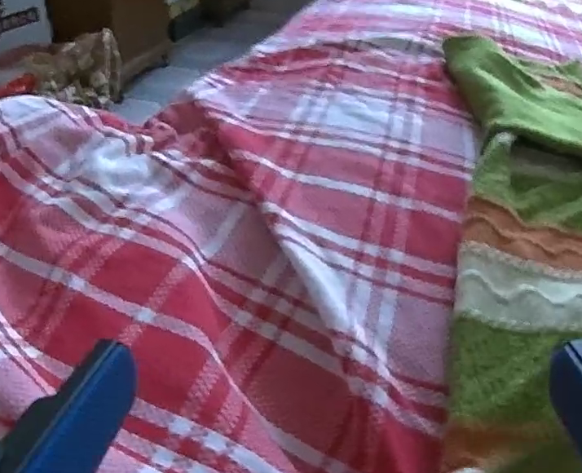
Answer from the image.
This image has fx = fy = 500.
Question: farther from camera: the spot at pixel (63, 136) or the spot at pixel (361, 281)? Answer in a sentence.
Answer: When the spot at pixel (63, 136) and the spot at pixel (361, 281) are compared by camera distance, the farther is the spot at pixel (63, 136).

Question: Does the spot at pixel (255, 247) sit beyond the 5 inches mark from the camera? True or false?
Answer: True

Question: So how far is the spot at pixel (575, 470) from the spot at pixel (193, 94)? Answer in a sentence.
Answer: The straight-line distance between the spot at pixel (575, 470) and the spot at pixel (193, 94) is 13.3 inches.

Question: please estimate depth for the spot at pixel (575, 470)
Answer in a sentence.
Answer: The scene depth at the spot at pixel (575, 470) is 6.0 inches.

